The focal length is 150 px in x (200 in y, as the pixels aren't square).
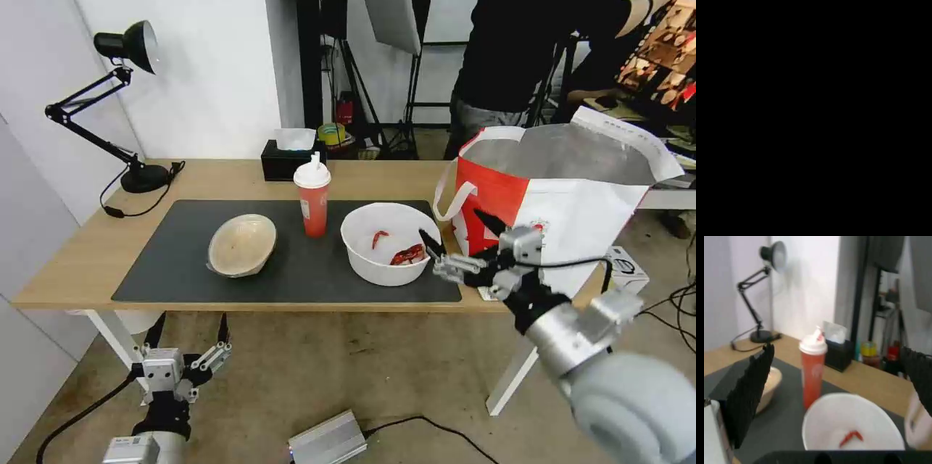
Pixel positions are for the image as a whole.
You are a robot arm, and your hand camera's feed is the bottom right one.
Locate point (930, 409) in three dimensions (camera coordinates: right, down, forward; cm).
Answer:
(7.1, 2.8, 9.3)

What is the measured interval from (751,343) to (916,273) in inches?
64.98

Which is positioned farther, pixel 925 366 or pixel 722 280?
pixel 722 280

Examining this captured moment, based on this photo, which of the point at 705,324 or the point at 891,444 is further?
the point at 705,324

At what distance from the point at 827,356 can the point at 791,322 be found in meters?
0.413

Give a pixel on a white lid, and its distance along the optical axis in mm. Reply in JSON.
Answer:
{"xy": [812, 346], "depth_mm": 479}

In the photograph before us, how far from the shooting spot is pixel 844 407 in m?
0.453

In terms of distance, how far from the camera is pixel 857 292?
91.6 centimetres

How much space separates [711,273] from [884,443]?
52.09 inches

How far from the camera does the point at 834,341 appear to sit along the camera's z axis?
80.4 cm

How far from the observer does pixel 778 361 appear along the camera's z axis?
0.813m

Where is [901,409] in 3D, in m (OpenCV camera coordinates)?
(0.325, 0.172, 0.579)

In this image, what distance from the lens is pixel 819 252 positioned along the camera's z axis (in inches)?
34.33

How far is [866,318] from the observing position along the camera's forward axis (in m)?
1.341

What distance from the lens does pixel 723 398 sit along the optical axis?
7.5 centimetres

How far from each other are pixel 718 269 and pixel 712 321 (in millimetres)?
287

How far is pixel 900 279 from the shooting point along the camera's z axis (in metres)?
2.471

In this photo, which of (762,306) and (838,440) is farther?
(762,306)
